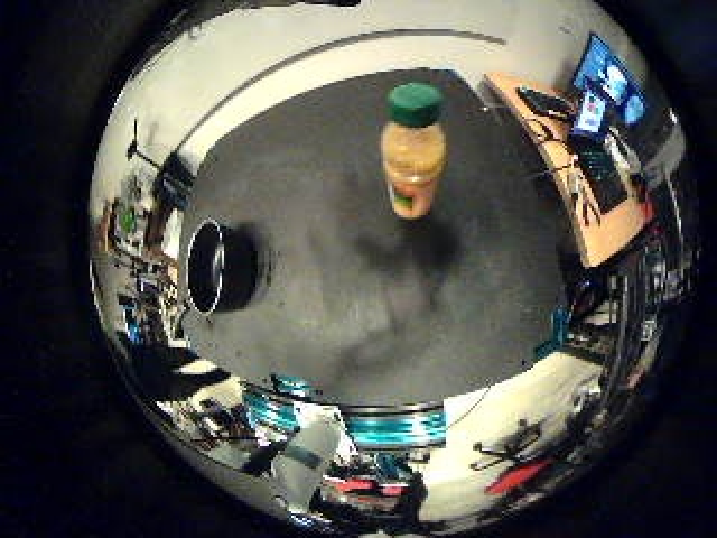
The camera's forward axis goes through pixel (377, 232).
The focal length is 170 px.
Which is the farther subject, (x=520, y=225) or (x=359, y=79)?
(x=359, y=79)

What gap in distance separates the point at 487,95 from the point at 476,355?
37.09 inches

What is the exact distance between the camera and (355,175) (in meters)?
0.34

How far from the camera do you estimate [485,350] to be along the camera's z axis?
8.12 inches

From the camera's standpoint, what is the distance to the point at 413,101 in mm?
105

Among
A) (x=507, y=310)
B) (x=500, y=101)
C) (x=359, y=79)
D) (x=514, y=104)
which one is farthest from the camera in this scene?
(x=500, y=101)

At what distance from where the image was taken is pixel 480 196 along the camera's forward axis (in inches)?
11.55

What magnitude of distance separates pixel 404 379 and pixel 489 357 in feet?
0.46

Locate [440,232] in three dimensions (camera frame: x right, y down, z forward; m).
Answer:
(0.086, 0.012, 0.280)

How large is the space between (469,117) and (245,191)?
63.1 cm

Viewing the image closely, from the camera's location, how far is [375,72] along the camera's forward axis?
0.49 metres

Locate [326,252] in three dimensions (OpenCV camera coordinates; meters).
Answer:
(-0.113, 0.048, 0.290)

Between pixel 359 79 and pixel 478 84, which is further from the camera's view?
pixel 478 84

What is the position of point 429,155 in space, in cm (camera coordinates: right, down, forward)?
(3.5, -6.1, 14.1)

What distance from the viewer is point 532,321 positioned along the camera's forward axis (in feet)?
0.68

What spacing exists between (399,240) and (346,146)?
25.6 cm

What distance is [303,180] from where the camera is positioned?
351 millimetres

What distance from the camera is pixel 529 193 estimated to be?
28.5 centimetres

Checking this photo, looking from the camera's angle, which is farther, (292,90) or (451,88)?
(292,90)

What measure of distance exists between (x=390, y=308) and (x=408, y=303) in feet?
0.10

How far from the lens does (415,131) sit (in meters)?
0.12

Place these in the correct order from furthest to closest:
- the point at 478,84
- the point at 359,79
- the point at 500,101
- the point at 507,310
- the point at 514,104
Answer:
the point at 500,101 → the point at 478,84 → the point at 359,79 → the point at 514,104 → the point at 507,310
